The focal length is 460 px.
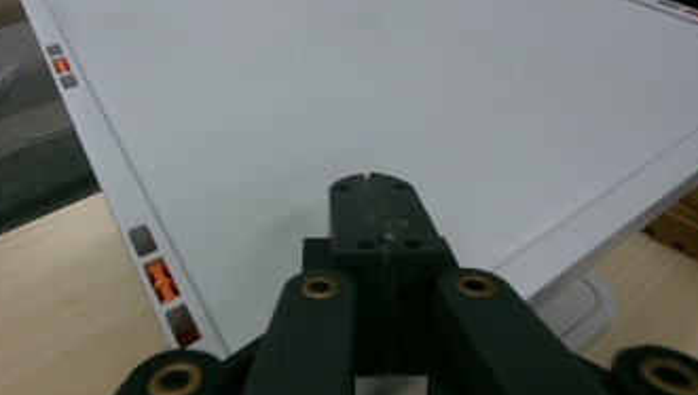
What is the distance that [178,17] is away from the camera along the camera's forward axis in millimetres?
197

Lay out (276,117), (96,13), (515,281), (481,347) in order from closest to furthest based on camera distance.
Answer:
(481,347)
(515,281)
(276,117)
(96,13)

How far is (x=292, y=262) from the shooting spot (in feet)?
0.313

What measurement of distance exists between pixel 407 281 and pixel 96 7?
0.202m

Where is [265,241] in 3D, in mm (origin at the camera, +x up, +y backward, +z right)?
(-10, -99, -18)

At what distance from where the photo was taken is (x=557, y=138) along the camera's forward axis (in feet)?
0.453

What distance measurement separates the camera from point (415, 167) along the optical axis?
12.6 centimetres

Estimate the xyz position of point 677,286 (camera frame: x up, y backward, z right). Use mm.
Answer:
(-59, -311, 217)

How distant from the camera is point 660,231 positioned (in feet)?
1.074

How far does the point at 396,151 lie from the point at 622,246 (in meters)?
0.270

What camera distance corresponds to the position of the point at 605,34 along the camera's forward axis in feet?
0.625

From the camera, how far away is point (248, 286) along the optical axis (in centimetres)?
9.1

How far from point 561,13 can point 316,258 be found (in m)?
0.181

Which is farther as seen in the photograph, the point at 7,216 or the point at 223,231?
the point at 7,216

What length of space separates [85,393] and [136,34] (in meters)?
0.195

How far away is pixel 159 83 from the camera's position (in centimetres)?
16.3

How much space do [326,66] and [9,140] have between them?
1.563 metres

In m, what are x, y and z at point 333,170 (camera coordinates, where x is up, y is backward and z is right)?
(0.008, -0.125, -0.004)

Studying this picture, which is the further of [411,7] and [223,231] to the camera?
[411,7]

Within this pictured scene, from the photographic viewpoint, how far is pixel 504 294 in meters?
0.070

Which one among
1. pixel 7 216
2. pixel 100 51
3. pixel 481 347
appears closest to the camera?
pixel 481 347

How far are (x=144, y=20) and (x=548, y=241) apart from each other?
0.607 ft

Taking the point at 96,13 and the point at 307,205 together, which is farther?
the point at 96,13
